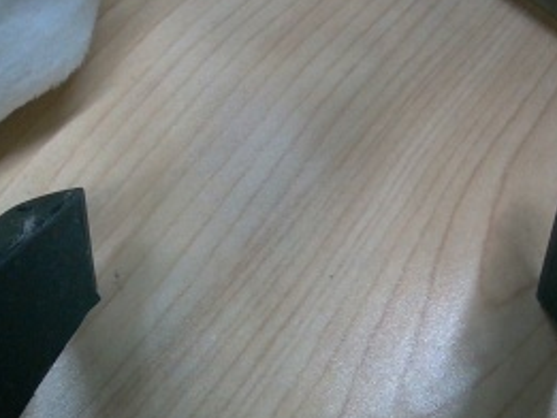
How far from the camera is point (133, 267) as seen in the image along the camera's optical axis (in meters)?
0.098

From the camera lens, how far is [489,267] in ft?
0.327

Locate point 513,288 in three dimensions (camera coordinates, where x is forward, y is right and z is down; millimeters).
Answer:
(98, 49, 17)

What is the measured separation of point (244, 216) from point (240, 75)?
0.039 meters

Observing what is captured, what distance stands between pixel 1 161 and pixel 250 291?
0.067 m

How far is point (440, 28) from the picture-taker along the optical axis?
0.125m

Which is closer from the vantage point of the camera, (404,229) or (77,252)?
(77,252)

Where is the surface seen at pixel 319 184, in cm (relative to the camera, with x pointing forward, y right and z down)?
(10.6, 0.9, -0.6)

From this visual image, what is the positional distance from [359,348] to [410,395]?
0.041 feet

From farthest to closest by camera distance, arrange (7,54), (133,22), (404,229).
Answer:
(133,22) → (404,229) → (7,54)

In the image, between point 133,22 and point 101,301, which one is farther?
point 133,22

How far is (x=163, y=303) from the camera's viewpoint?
0.095 meters

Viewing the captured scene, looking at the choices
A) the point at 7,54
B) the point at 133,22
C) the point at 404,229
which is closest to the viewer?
the point at 7,54

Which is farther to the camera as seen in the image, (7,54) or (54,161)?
(54,161)

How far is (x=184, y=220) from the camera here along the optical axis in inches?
4.02

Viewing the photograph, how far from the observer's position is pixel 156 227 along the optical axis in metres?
0.101

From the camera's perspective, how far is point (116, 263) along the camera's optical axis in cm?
9.8

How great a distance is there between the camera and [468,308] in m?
0.096

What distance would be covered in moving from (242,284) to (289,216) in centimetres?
1.8

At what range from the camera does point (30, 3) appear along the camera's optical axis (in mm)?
76

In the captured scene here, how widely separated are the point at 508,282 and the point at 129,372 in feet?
0.261

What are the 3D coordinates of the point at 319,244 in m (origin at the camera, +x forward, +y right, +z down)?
(0.101, 0.009, 0.008)
